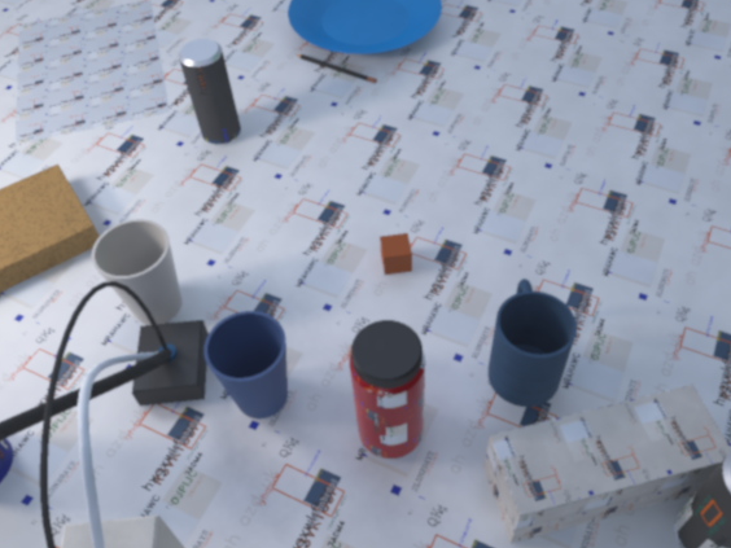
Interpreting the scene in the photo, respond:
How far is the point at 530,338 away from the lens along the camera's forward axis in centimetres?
73.8

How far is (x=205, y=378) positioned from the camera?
743 mm

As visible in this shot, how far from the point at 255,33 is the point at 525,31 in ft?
1.35

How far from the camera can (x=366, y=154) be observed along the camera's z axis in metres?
0.94

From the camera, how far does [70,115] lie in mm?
1014

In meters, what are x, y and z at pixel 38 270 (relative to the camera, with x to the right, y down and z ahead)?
(-0.377, -0.005, 0.838)

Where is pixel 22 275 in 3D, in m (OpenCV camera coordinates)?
(-0.391, 0.001, 0.831)

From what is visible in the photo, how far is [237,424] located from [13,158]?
0.52 metres

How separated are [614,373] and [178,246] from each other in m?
0.51

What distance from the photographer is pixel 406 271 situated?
81.6cm

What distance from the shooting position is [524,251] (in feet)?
2.71

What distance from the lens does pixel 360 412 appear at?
0.63m

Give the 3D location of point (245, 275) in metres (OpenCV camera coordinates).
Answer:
(-0.137, 0.001, 0.827)

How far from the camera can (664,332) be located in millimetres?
754

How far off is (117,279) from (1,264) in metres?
0.20

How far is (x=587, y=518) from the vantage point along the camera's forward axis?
0.63 m
